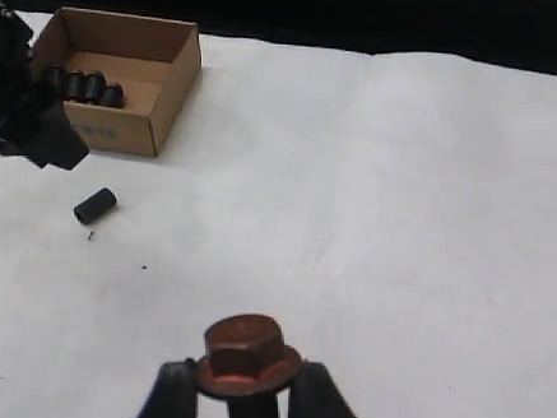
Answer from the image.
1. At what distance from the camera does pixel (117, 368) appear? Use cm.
42 cm
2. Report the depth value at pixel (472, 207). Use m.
0.52 m
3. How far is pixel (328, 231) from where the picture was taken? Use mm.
498 mm
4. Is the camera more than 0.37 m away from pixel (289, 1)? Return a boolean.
true
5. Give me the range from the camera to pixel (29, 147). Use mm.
374 mm
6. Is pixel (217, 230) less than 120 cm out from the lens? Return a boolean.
true
